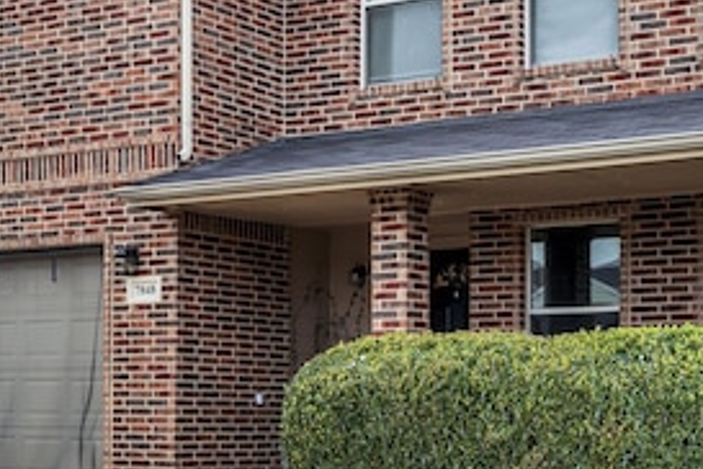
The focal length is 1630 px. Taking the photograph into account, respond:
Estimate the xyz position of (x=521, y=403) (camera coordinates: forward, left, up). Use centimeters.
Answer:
(1067, -111, -110)

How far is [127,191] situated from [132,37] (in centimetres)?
145

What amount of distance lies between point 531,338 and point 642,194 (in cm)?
247

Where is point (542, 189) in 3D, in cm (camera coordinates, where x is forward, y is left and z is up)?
(1274, -150, 35)

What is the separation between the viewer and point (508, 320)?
45.7 ft

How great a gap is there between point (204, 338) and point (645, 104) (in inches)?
168

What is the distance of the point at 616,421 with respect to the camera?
10251 mm

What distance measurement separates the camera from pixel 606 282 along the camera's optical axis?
13.6 meters

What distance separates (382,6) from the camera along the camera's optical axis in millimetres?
14829

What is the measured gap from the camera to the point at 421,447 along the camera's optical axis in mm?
11086

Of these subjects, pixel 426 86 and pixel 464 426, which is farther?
pixel 426 86

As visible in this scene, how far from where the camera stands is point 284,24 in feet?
50.2

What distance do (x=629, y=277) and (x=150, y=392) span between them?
4.16m

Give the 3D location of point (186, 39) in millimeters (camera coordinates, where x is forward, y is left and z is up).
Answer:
(14022, 1421, 1678)

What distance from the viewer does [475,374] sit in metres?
10.9

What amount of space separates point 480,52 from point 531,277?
200cm

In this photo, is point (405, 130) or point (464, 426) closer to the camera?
point (464, 426)

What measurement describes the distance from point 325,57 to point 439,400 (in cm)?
496

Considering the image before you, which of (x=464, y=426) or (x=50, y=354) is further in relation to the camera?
(x=50, y=354)

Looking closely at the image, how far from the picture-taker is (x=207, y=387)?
1414 centimetres

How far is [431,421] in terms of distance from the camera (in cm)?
1105
